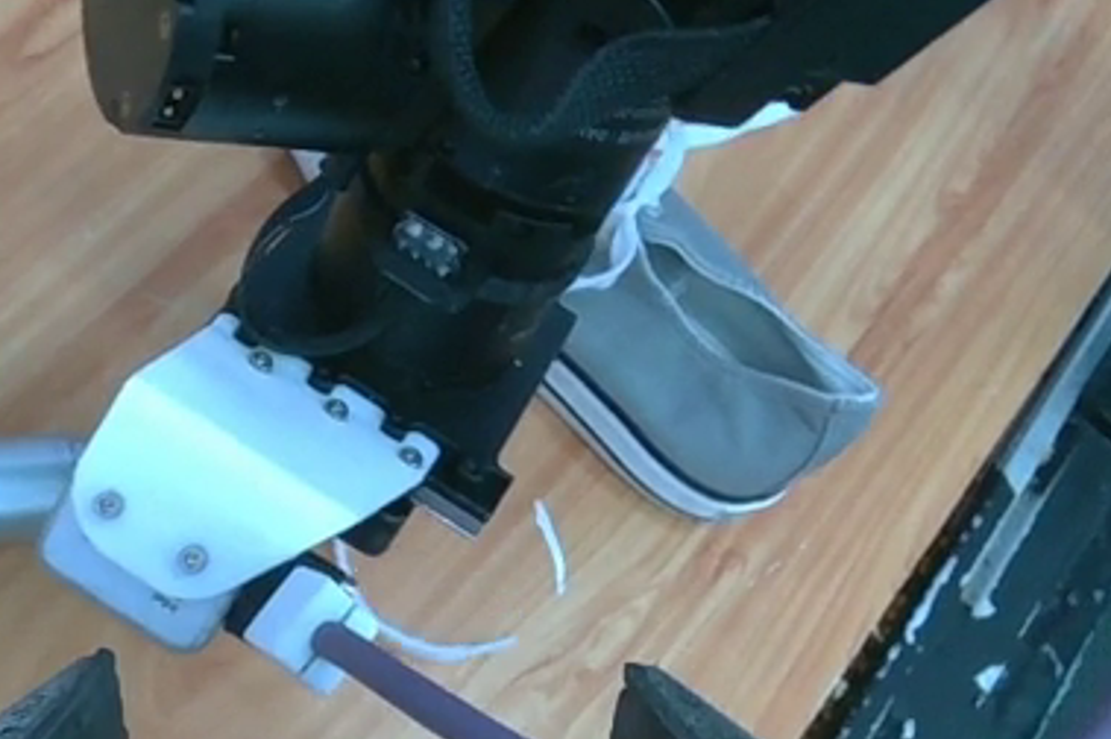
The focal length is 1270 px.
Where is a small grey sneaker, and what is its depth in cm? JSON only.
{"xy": [713, 400], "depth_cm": 41.5}
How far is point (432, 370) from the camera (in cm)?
28.5
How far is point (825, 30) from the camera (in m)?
0.198
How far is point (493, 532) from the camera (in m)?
0.432
